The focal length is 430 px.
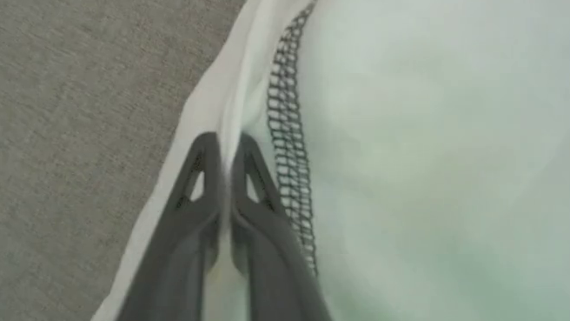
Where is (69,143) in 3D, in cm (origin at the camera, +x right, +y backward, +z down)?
(-7.3, -13.7, -0.5)

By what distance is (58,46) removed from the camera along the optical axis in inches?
5.52

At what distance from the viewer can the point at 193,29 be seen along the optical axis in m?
0.134

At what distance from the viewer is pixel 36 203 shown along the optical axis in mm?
137

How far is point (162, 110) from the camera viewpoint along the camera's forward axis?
0.134 metres

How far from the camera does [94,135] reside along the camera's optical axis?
136mm

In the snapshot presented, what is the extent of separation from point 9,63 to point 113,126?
0.052m

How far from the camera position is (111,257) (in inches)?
5.24

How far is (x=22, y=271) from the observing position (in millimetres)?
137

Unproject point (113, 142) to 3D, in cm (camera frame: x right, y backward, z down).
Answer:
(-5.6, -13.5, -0.5)

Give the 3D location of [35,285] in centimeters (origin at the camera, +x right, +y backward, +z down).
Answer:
(-8.2, -13.6, 4.2)

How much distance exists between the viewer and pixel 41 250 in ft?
0.447

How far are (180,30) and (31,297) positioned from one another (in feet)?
0.331

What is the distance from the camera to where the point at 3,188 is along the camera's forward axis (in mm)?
139
